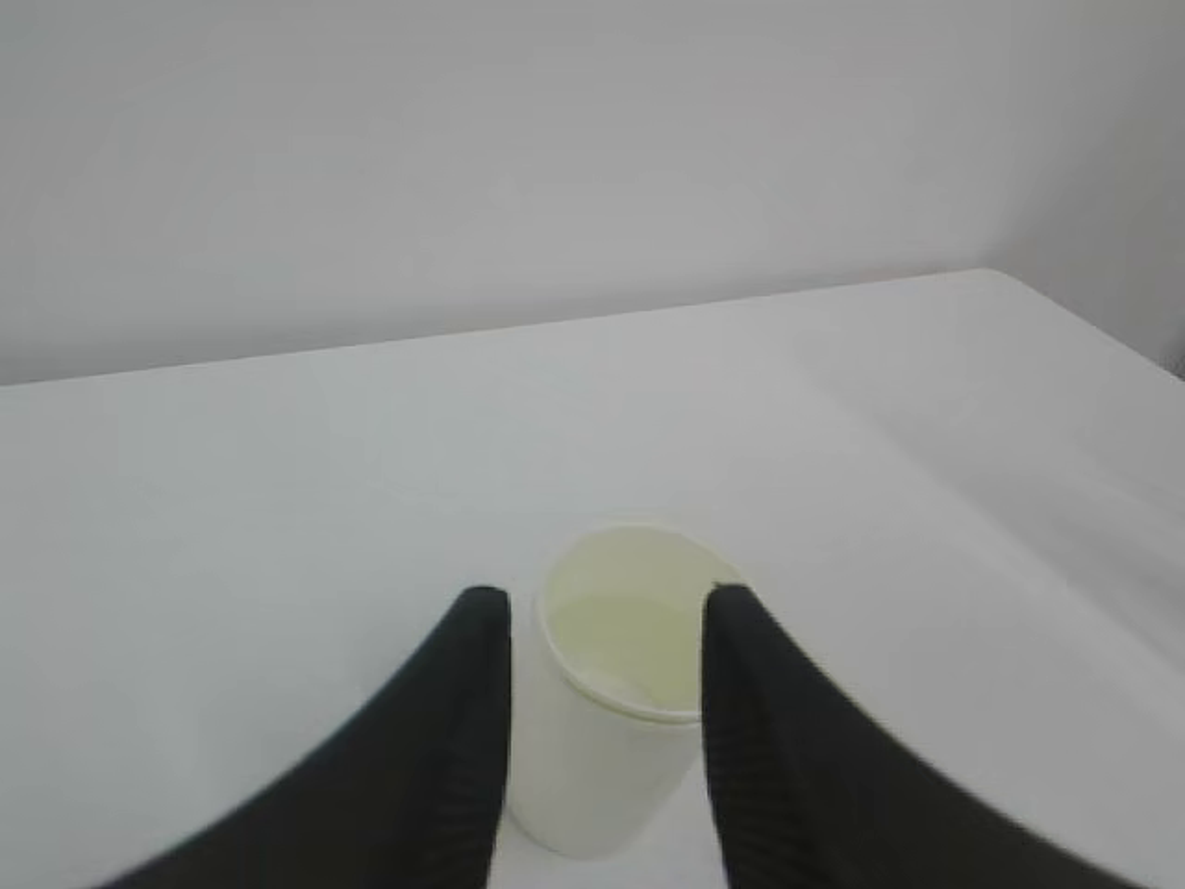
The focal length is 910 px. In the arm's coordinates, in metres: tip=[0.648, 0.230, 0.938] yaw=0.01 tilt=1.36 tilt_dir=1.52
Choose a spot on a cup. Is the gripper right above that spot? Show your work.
Cup: pixel (589, 778)
Spot straight below the gripper: below the picture
Offset right in the picture ~ 0.038 m
Offset up in the picture ~ 0.077 m
Picture right, in the arm's axes = (cos(yaw), sin(yaw)) = (cos(0.01), sin(0.01)) = (1.000, 0.010)
Picture up, in the arm's axes = (-sin(yaw), cos(yaw)) = (-0.010, 1.000)
Move = offset right * picture right + offset up * picture up = 0.038 * (1.000, 0.010) + 0.077 * (-0.010, 1.000) = (0.037, 0.077) m
New position = tip + move = (0.648, 0.230) + (0.037, 0.077) = (0.685, 0.307) m
Length of the move = sqrt(0.037**2 + 0.077**2) = 0.085 m
Lined up (within 0.02 m)? 0.085 >= 0.02, so no
